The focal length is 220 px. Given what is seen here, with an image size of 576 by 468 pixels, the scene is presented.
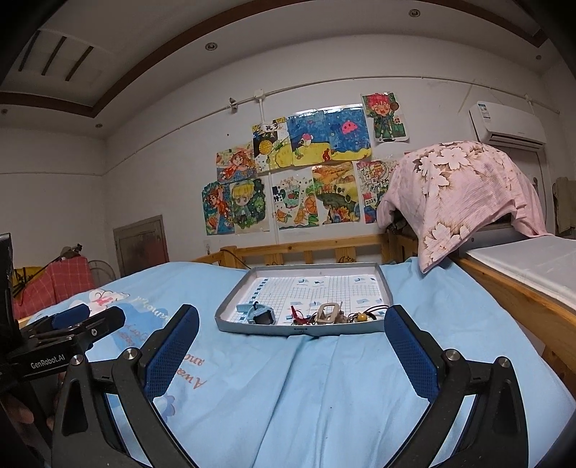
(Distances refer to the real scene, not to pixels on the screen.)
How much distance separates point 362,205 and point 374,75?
0.927 meters

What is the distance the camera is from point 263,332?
390 mm

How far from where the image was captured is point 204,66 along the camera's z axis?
131.5cm

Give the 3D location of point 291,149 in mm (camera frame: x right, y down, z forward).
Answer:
(11, -590, 1313)

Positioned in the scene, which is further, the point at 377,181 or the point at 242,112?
the point at 242,112

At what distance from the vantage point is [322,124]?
124.2 cm

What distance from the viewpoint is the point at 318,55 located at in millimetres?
1157

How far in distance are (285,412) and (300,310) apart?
26.4cm

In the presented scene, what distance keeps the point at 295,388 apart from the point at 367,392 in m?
0.090

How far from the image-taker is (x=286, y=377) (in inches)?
9.95

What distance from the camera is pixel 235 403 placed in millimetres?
206

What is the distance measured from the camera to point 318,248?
130.9 cm

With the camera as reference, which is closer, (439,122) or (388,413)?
(388,413)

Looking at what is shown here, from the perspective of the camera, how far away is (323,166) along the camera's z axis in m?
1.281

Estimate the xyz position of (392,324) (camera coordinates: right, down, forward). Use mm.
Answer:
(51, 41, 98)

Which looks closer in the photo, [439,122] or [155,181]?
[439,122]

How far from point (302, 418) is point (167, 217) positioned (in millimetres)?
1827

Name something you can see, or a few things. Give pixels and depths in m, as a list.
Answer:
- grey tray (385, 288): 0.441 m
- blue bedsheet (324, 389): 0.224 m
